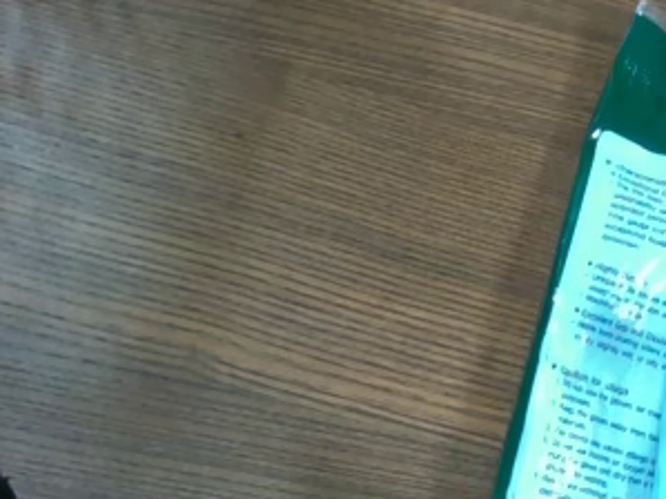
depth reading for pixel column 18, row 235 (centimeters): 23.1
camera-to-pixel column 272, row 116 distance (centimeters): 23.8
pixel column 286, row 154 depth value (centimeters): 23.6
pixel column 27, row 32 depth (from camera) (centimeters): 24.1
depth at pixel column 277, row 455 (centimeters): 22.3
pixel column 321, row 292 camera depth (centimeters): 23.0
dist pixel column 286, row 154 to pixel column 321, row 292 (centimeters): 4.6
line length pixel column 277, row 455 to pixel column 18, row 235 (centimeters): 10.2
